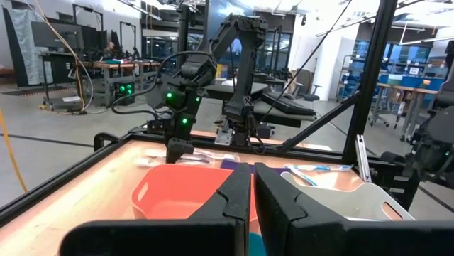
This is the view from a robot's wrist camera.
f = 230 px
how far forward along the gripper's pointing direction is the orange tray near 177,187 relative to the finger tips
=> 27.9 cm.
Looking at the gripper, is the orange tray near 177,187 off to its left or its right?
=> Left.
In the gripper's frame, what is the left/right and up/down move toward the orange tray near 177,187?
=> 10.9 cm left / 19.6 cm down.
